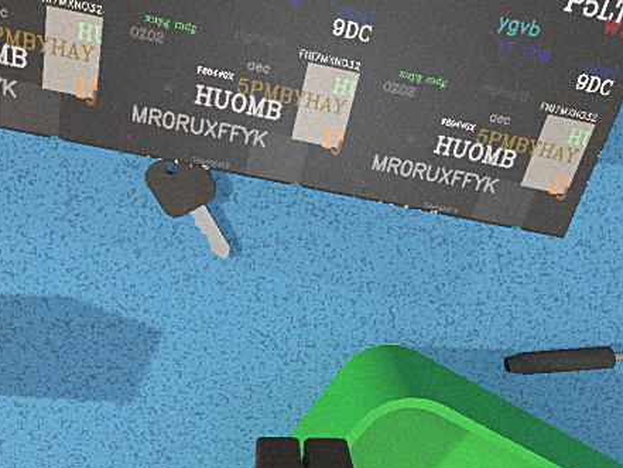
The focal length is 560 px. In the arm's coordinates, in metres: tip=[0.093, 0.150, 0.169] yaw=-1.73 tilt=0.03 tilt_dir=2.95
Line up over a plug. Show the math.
Plug: at (568, 359)
Going straight down, the gripper lands at: (277, 254)
Error right in the picture ≈ 0.116 m
Error up in the picture ≈ -0.037 m
Picture right, in the arm's axes = (cos(yaw), sin(yaw)) = (cos(-1.73), sin(-1.73)) = (-0.159, -0.987)
Picture up, in the arm's axes = (-sin(yaw), cos(yaw)) = (0.987, -0.159)
Move = error right × picture right + error up × picture up = 0.116 × (-0.159, -0.987) + (-0.037) × (0.987, -0.159) = (-0.055, -0.109) m
New position = tip + move = (0.093, 0.150) + (-0.055, -0.109) = (0.038, 0.041) m
Length of the move = √((-0.055)² + (-0.109)²) = 0.122 m
Lined up before moving (within 0.02 m)? 0.122 ≥ 0.02, so no
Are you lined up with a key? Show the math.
Key: at (187, 198)
Going straight down, the gripper lands at: (277, 254)
Error right in the picture ≈ -0.033 m
Error up in the picture ≈ 0.022 m
Picture right, in the arm's axes = (cos(yaw), sin(yaw)) = (cos(-1.73), sin(-1.73)) = (-0.159, -0.987)
Picture up, in the arm's axes = (-sin(yaw), cos(yaw)) = (0.987, -0.159)
Move = error right × picture right + error up × picture up = -0.033 × (-0.159, -0.987) + 0.022 × (0.987, -0.159) = (0.027, 0.029) m
New position = tip + move = (0.093, 0.150) + (0.027, 0.029) = (0.120, 0.179) m
Length of the move = √(0.027² + 0.029²) = 0.040 m
Lined up (within 0.02 m)? 0.040 ≥ 0.02, so no
